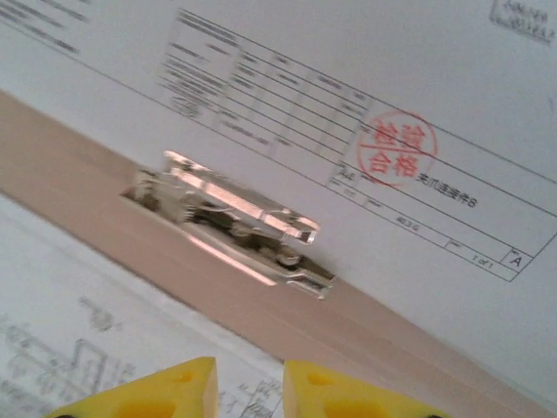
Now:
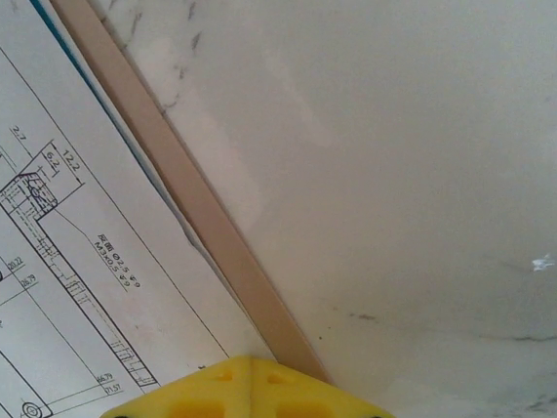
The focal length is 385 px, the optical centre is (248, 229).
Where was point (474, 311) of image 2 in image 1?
out of view
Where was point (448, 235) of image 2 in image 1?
out of view
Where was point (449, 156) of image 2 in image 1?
out of view
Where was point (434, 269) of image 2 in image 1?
out of view
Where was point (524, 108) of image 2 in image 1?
out of view
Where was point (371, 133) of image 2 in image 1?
out of view
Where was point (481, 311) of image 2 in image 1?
out of view
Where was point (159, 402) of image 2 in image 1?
on the gripper
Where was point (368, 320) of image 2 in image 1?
out of view
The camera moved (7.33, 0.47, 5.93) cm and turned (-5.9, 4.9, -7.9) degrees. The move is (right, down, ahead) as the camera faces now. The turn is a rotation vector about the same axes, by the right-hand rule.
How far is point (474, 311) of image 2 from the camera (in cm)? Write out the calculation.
In image 1: out of view, so can't triangulate
Depth by eye ≈ 6.9 cm
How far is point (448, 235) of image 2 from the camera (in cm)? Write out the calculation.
In image 1: out of view, so can't triangulate
Depth by eye ≈ 6.5 cm
